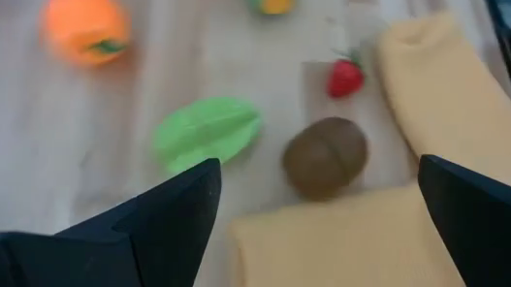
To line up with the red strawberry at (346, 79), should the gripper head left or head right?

right

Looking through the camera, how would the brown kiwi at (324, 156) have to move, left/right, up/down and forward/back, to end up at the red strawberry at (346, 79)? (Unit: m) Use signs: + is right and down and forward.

[+0.024, -0.058, +0.050]

